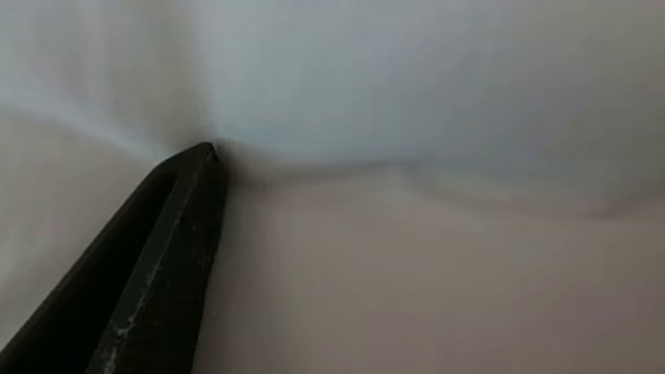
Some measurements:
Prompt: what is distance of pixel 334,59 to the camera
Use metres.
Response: 0.141 m

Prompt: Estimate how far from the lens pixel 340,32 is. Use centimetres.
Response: 13.9 cm

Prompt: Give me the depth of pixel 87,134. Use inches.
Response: 6.3 in

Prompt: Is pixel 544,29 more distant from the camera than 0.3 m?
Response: no

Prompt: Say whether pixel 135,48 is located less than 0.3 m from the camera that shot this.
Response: yes

